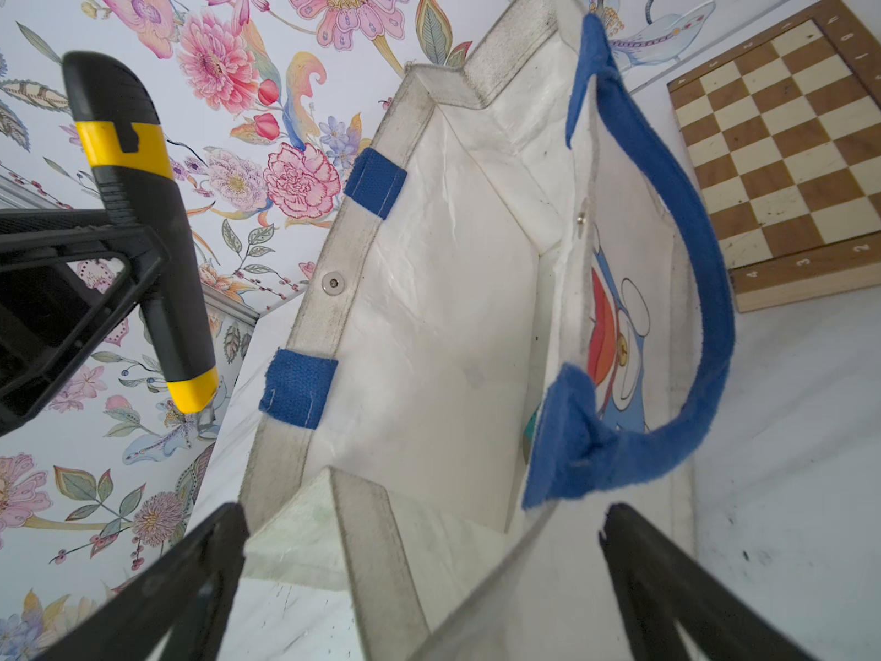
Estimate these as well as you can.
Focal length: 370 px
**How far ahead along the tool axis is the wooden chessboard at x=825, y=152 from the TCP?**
0.218 meters

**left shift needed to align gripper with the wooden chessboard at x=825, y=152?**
no

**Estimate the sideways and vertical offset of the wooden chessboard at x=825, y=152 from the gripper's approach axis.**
right 0.280 meters; up 0.068 meters

